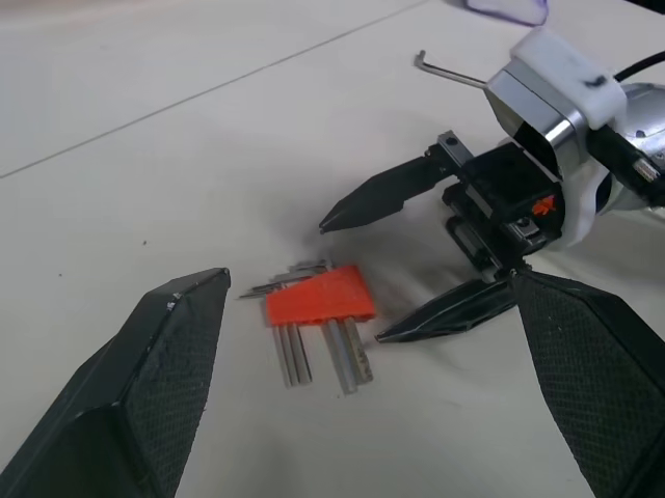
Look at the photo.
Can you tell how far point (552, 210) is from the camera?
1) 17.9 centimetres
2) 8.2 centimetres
1
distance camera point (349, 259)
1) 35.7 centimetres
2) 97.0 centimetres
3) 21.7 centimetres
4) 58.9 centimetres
3
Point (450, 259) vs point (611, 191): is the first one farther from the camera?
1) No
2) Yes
2
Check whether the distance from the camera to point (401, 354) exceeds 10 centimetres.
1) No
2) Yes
2
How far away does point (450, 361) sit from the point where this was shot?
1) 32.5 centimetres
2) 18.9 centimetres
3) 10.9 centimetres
2
